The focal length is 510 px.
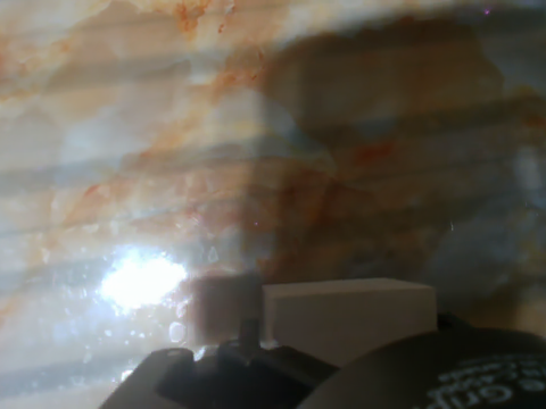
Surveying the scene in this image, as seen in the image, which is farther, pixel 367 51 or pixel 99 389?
pixel 367 51

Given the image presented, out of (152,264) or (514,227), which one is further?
(514,227)

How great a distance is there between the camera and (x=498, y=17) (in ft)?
0.87

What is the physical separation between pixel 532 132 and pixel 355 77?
0.310 ft

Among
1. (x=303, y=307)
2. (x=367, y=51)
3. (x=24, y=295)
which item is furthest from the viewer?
(x=367, y=51)

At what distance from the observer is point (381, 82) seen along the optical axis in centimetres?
25.6

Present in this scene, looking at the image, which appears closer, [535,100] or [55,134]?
[55,134]

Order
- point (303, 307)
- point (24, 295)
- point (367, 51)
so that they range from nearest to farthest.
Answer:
1. point (303, 307)
2. point (24, 295)
3. point (367, 51)

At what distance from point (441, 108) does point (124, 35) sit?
0.16m

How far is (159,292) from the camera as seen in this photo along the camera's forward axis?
0.784 feet

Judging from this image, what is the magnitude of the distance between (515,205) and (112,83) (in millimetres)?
206

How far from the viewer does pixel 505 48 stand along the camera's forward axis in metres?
0.26

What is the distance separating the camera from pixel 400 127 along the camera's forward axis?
25.6 cm

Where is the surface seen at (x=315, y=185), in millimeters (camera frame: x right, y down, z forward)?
(21, -9, 250)

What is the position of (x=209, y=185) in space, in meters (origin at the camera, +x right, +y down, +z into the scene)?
(-0.030, -0.009, 0.244)

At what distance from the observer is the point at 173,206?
24.1 centimetres

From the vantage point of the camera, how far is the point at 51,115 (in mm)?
236

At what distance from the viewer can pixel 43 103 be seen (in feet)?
0.78

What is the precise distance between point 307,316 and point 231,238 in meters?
0.07

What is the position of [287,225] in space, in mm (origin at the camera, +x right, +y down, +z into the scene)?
(7, 10, 248)

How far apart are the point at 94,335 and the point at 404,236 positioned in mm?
154

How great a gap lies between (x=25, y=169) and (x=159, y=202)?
0.06 m

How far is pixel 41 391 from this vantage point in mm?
231
